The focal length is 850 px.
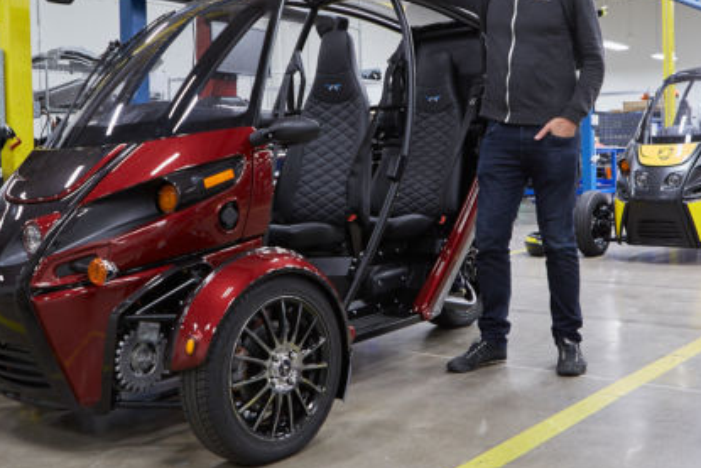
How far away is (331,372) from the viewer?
9.87 feet

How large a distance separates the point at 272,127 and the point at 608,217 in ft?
18.9

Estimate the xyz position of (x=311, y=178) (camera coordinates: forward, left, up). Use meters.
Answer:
(3.80, 0.17, 0.25)

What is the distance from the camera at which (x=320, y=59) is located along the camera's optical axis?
389cm

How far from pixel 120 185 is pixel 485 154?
1701 millimetres

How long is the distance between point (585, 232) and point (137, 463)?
18.6 feet

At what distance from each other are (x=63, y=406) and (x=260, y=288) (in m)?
0.70

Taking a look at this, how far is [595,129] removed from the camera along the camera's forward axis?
17.6m

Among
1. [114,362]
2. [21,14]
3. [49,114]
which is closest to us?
[114,362]

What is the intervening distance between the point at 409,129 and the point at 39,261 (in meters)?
1.60

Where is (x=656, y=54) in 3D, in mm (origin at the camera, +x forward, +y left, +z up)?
(26247, -9636, 5648)

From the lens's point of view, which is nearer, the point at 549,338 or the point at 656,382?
the point at 656,382

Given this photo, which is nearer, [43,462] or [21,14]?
[43,462]

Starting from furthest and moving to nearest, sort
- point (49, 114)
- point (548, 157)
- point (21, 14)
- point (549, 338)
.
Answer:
1. point (49, 114)
2. point (21, 14)
3. point (549, 338)
4. point (548, 157)

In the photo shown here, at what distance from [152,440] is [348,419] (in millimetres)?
718

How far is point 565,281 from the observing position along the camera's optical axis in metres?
3.78

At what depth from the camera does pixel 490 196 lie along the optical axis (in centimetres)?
376

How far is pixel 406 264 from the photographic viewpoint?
13.3ft

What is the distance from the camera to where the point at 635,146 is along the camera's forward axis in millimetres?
7413

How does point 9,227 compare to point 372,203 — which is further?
point 372,203

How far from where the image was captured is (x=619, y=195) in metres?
7.34

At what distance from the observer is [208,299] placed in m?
2.66

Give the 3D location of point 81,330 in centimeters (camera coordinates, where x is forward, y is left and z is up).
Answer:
(262, 81, -29)
